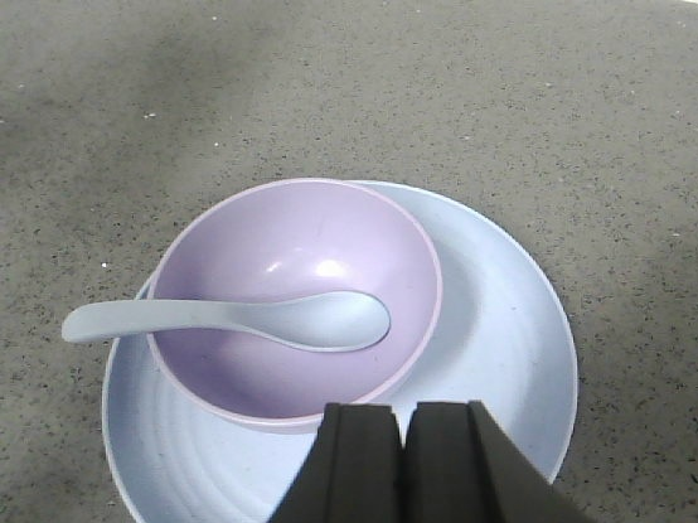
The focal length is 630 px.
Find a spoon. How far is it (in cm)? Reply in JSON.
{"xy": [331, 321], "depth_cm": 33.4}
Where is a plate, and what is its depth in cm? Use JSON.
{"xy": [203, 479], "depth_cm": 28.7}
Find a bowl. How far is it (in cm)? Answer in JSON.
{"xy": [281, 240], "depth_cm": 33.9}
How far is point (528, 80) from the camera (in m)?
0.461
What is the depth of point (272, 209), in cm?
32.9
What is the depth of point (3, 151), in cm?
42.3
